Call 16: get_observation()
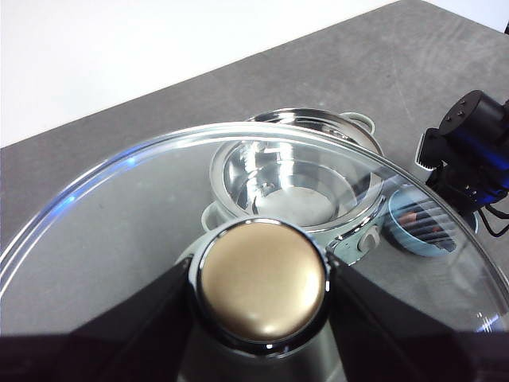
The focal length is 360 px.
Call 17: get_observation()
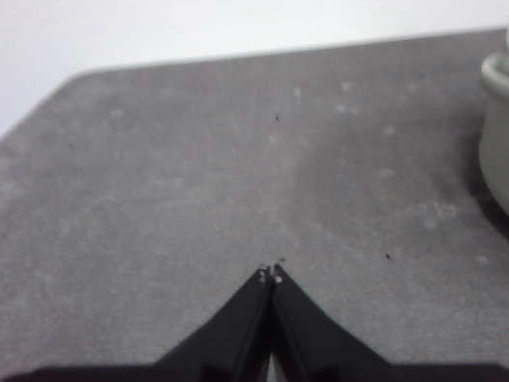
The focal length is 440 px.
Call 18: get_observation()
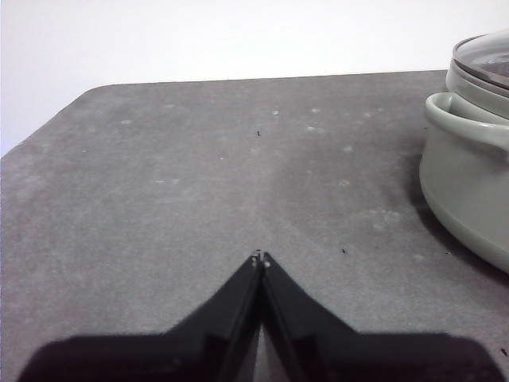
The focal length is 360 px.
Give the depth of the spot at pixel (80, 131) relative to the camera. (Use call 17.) 0.549 m
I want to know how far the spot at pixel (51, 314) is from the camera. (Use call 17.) 0.295 m
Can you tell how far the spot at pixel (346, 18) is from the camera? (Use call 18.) 0.693 m
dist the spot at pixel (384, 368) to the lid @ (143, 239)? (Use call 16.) 0.529 m
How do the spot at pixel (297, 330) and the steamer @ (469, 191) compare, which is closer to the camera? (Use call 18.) the spot at pixel (297, 330)
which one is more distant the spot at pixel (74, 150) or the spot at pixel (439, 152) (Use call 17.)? the spot at pixel (74, 150)
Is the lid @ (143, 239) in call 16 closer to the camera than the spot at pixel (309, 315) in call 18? no
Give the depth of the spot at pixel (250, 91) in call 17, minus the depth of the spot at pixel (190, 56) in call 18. -0.134 m
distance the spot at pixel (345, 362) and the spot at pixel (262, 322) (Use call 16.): 0.028 m
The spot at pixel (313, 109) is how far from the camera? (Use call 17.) 0.522 m
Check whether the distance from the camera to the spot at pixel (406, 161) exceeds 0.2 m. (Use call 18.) yes
